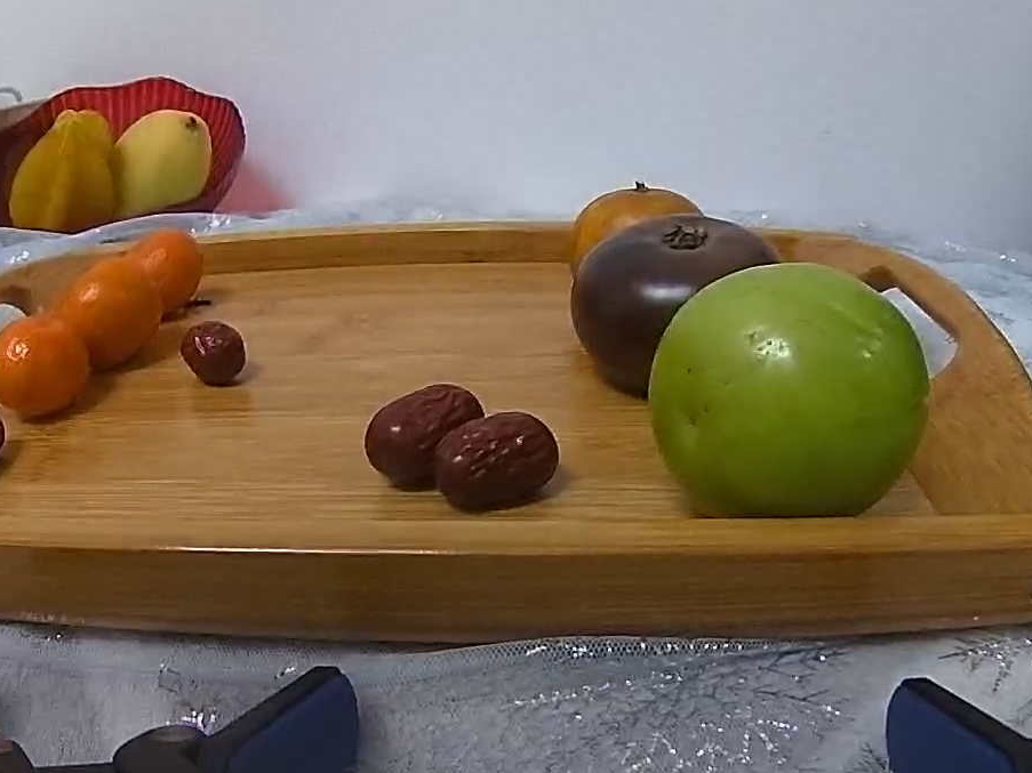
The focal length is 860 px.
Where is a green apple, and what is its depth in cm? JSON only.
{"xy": [790, 378], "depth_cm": 15.8}
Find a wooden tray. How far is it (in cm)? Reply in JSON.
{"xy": [92, 528], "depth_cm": 14.9}
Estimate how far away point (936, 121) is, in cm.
65.4
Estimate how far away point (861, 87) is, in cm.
64.3
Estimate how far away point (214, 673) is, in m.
0.156
